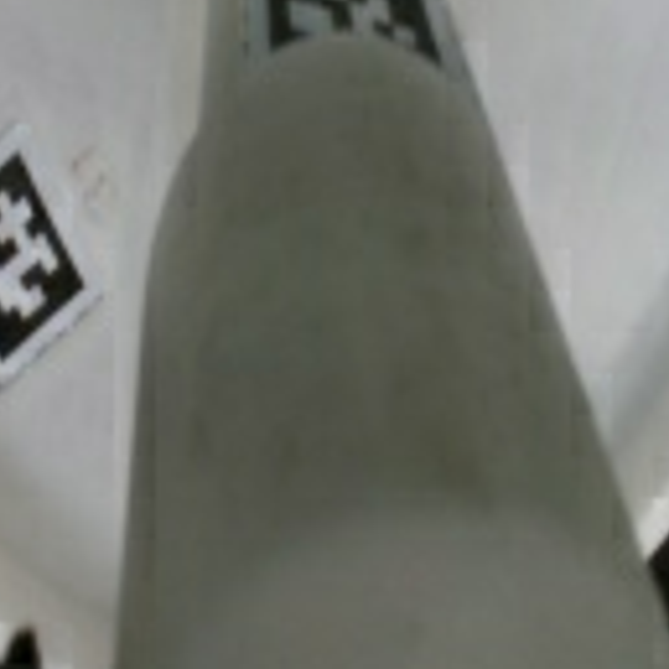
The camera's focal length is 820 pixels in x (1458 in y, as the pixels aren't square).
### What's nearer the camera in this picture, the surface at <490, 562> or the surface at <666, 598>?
the surface at <490, 562>

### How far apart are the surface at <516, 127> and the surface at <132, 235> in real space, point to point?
0.074 m

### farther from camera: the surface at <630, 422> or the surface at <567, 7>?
the surface at <630, 422>

